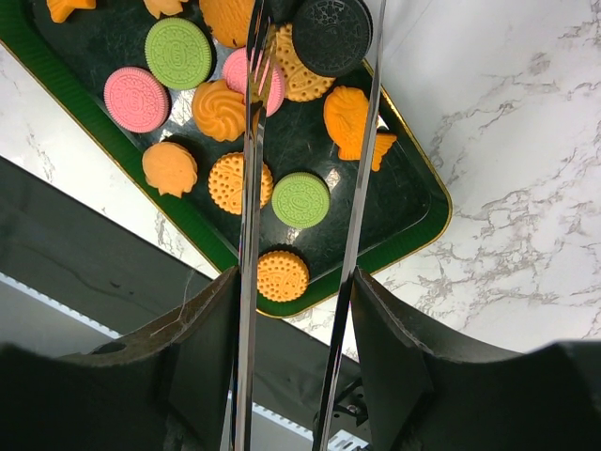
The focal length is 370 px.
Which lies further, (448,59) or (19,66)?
(19,66)

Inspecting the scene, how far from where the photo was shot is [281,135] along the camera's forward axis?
0.871ft

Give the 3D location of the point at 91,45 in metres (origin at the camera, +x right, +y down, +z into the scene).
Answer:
(-0.143, -0.125, 0.251)

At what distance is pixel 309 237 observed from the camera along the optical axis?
30.2 cm

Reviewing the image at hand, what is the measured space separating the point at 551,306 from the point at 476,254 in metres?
0.09

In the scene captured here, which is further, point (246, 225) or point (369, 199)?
point (369, 199)

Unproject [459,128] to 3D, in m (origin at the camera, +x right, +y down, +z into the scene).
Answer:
(0.113, -0.069, 0.256)

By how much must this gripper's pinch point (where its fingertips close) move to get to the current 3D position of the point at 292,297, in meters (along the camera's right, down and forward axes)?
(-0.003, 0.040, 0.167)

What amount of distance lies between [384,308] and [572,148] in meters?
0.24

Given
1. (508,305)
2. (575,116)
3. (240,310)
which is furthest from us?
(508,305)

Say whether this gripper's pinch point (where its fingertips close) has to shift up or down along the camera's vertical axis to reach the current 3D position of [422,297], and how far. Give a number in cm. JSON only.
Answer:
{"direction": "down", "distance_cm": 4.2}

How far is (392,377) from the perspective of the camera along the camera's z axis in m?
0.08

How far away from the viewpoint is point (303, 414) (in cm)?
40.1

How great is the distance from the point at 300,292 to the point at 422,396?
0.25m

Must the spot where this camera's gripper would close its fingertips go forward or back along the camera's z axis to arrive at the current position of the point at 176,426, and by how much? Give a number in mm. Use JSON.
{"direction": "back", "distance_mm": 79}

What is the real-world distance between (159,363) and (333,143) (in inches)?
8.81

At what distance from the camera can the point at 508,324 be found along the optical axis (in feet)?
1.07

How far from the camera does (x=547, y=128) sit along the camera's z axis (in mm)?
251

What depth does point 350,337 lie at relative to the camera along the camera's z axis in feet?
1.15

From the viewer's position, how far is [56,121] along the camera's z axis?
28.1 cm

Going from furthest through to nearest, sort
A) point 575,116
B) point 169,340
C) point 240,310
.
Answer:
point 575,116
point 240,310
point 169,340

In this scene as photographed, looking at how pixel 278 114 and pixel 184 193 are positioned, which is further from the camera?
pixel 184 193

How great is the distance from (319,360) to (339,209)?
166 mm

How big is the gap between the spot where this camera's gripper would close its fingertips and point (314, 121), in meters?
0.14

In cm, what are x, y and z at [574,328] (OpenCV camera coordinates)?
(24.5, 9.1, 32.3)

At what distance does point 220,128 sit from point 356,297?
167 mm

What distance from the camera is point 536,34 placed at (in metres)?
0.23
